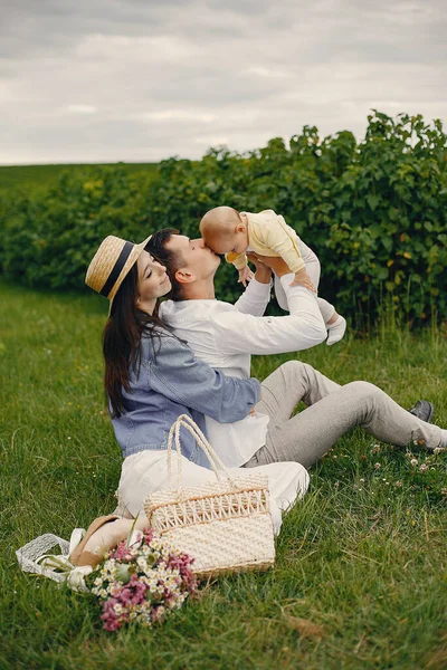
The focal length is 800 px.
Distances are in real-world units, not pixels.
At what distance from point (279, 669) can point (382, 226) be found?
4143 millimetres

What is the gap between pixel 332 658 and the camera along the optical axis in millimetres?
2598

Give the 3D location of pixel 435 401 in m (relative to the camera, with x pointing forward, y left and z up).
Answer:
(4.77, -1.27, -0.40)

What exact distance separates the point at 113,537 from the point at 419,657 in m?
1.26

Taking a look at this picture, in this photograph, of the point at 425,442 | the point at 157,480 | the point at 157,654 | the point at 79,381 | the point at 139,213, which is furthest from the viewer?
the point at 139,213

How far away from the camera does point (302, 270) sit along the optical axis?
3.78 metres

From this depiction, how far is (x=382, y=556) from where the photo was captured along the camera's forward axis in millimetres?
3135

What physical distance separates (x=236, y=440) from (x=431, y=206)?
3.23 m

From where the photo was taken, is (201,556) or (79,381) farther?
(79,381)

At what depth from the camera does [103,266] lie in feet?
11.2

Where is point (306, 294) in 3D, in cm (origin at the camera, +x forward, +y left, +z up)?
(376, -39, 19)

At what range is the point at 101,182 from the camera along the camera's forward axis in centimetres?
1097

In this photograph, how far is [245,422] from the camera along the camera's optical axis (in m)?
3.70

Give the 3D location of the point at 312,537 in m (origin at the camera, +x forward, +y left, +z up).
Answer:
(3.41, -0.38, -0.87)

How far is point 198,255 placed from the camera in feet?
12.1

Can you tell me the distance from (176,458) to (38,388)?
305 cm

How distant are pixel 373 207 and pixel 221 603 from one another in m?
3.80

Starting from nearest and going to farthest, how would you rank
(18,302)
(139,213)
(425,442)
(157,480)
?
(157,480), (425,442), (139,213), (18,302)

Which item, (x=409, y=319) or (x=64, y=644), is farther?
(x=409, y=319)

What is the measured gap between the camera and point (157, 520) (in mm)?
2994

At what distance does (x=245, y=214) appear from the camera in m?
3.90

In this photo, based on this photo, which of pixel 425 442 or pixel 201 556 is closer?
pixel 201 556

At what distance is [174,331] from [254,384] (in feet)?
1.43
